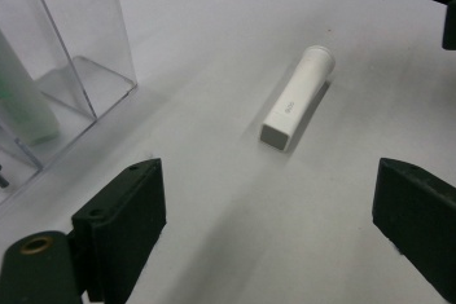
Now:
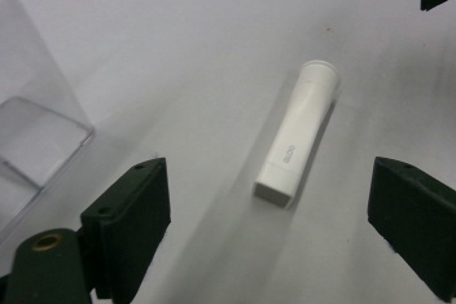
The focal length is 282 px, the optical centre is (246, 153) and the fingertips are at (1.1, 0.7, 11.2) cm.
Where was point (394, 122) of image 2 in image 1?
[378, 102]
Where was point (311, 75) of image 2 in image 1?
[311, 55]
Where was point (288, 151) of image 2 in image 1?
[289, 105]
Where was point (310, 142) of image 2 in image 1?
[306, 103]
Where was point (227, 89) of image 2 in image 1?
[243, 66]
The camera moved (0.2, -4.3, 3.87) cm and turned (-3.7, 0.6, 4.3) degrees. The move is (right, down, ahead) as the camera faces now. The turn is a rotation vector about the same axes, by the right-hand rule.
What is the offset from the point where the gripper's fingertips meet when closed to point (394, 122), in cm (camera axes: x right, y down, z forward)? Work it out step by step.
Same point in image 1: (378, 102)
Lens distortion: small
With the camera's turn undone = (378, 102) rotated by (3.7, -0.6, -4.3) degrees = (371, 73)
Parallax in y = 73 - 122 = -49 px
Pixels from centre = 73 - 153 = -80 px
Depth = (focal length * move down - pixels from centre * move ahead) / parallax = (282 * (-4.3) - (-80) * 3.87) / (-49) = (-1212.6 - (-309.6)) / (-49) = -903 / (-49) = 18.4 cm
Right of the camera: about 9.8 cm
Down from the camera: about -2.1 cm
From the fingertips = (right, down, depth) - fingertips = (9.8, -2.1, 18.4) - (1.1, 0.7, 11.2) = (8.7, -2.8, 7.2) cm
Between the fingers? no
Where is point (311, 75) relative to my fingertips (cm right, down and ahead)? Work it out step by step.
Same point in image 1: (311, 55)
Lens distortion: small
With the camera's turn undone = (311, 55) rotated by (3.7, -0.6, -4.3) degrees = (301, 30)
Parallax in y = 30 - 75 = -45 px
Pixels from centre = 30 - 153 = -123 px
Depth = (focal length * move down - pixels from centre * move ahead) / parallax = (282 * (-4.3) - (-123) * 3.87) / (-45) = (-1212.6 - (-476.01)) / (-45) = -736.59 / (-45) = 16.4 cm
Right of the camera = (x - centre x) * depth / focal length = (311 - 246) * 16.4 / 282 = 3.8 cm
Down from the camera = (y - centre y) * depth / focal length = (75 - 153) * 16.4 / 282 = -4.5 cm
From the fingertips = (right, down, depth) - fingertips = (3.8, -4.5, 16.4) - (1.1, 0.7, 11.2) = (2.7, -5.2, 5.2) cm
Between the fingers? no
